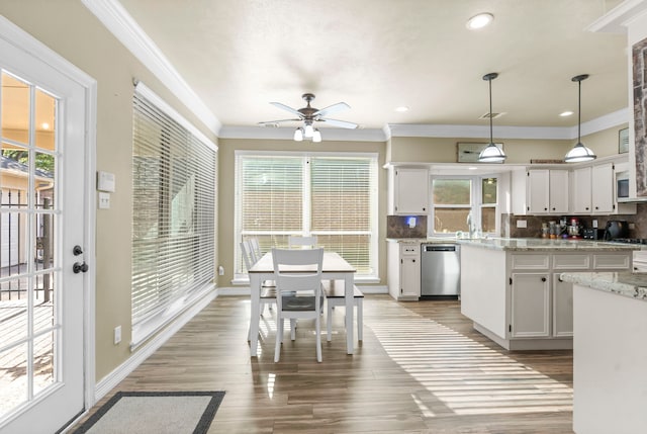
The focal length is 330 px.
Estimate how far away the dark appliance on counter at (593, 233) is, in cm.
500.6
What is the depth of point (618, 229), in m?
4.605
